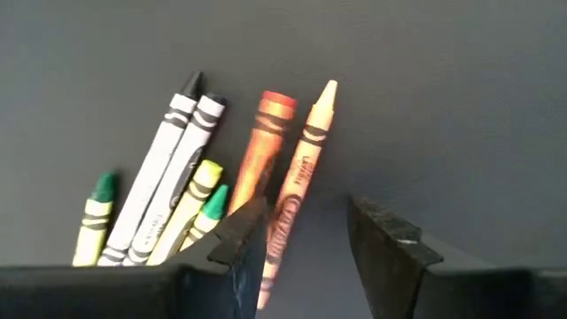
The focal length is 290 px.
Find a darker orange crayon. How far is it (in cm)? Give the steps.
Location: (263, 151)
Opposite edges: (245, 151), (274, 160)
Size in pixels = √((274 - 245)² + (160 - 151)²) = 30 px
Physical size ≈ 1.1 cm
Depth = focal length · physical size / size in pixels = 290 · 1.1 / 30 = 10.6 cm
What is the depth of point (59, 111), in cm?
11.8
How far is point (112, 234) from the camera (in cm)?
11.5
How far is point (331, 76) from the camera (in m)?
0.109
